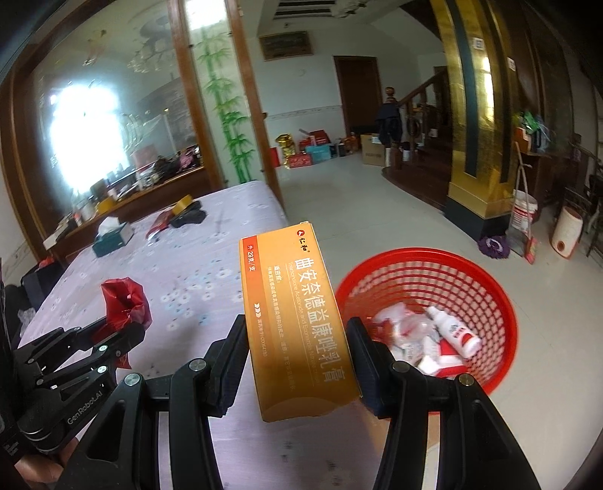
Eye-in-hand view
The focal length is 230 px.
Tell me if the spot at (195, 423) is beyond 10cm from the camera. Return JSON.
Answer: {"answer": false}
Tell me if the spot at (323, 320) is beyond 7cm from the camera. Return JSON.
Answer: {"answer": true}
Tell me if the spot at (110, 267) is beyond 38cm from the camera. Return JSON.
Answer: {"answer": true}
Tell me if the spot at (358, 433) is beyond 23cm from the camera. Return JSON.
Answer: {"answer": false}
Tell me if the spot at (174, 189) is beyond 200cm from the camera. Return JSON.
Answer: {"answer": false}
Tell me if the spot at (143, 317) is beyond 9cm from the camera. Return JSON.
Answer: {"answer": true}
